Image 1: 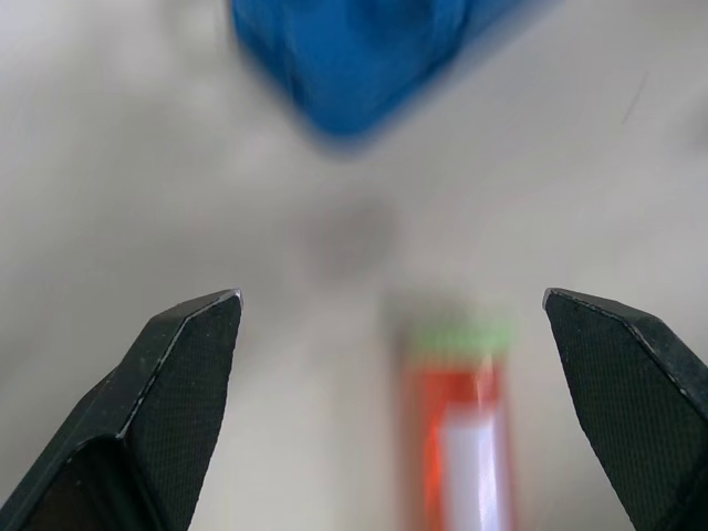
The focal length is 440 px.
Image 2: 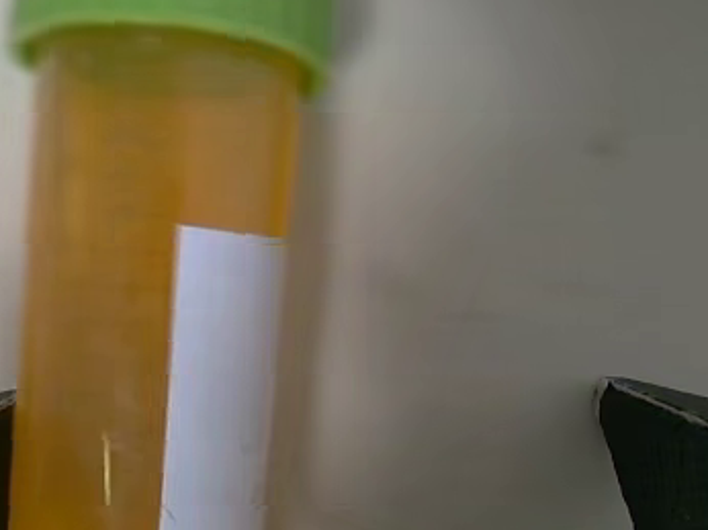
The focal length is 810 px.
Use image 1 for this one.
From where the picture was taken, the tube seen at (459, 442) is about 139 millimeters away.
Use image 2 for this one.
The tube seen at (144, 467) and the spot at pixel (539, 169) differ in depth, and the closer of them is the tube seen at (144, 467).
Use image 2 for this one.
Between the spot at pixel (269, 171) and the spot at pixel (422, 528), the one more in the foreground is the spot at pixel (269, 171).
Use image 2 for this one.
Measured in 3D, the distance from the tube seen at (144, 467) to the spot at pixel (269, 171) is 33 millimeters.
